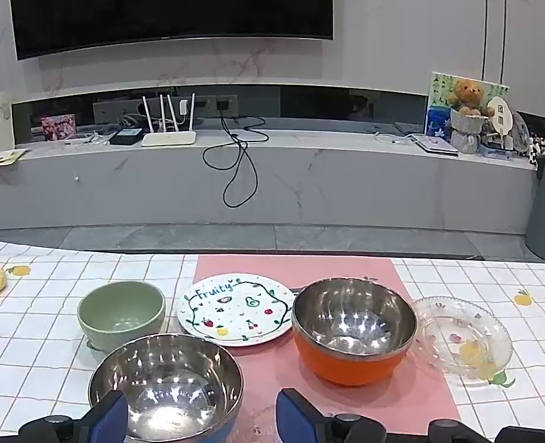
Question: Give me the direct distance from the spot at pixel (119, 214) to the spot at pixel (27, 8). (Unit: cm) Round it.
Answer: roughly 92 cm

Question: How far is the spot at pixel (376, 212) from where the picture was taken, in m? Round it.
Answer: roughly 1.68 m

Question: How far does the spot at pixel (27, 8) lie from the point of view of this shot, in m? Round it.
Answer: roughly 1.39 m

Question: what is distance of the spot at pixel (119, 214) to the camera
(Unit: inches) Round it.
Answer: roughly 64 in

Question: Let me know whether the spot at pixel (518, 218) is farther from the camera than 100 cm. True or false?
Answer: true

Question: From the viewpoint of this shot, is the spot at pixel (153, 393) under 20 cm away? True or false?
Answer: false

